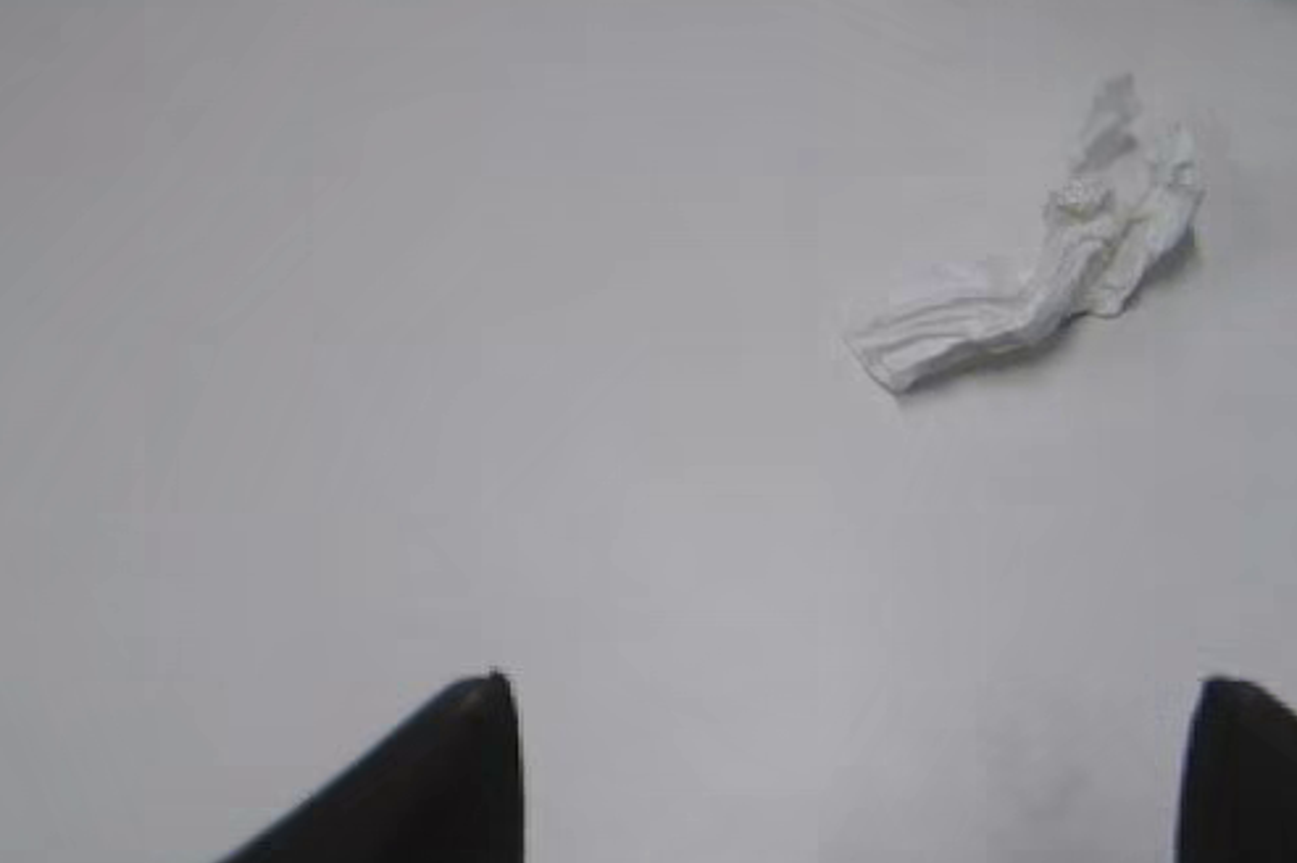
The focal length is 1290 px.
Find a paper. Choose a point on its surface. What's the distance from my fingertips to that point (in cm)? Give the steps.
Where the fingertips would meet: pixel (847, 809), depth ~ 12.0 cm
Paper: pixel (1119, 214), depth ~ 36.7 cm
Ahead = object depth - fingertip depth = 36.7 - 12.0 = 24.7 cm
Right of the fingertips ~ 8.3 cm
Down from the fingertips ~ -9.6 cm
Distance = sqrt(ahead**2 + right**2 + down**2) = sqrt(24.7**2 + 8.3**2 + (-9.6)**2) = 27.8 cm
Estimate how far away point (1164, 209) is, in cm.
36.5
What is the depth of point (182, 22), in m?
0.429
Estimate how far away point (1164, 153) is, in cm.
36.5
